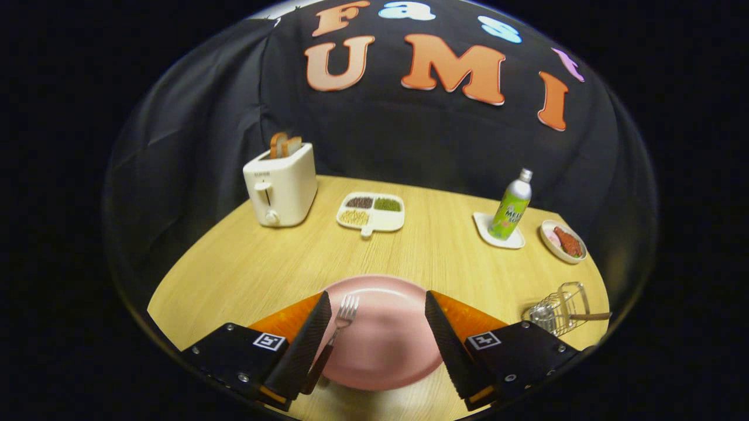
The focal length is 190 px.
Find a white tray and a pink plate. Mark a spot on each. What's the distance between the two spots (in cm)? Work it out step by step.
White tray: at (386, 220), depth ≈ 44.9 cm
Pink plate: at (386, 355), depth ≈ 18.5 cm
Difference across the image ≈ 19.9 cm
Depth difference = 44.9 - 18.5 = 26.4 cm
Straight-line distance = sqrt(difference across the image^2 + depth difference^2) = sqrt(19.9^2 + 26.4^2) = 33.1 cm
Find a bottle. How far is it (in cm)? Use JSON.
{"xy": [516, 199], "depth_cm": 33.3}
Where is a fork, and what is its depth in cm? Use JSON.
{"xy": [349, 304], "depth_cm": 25.2}
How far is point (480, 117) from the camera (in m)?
0.487
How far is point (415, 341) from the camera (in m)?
0.205
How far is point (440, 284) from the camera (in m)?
0.303
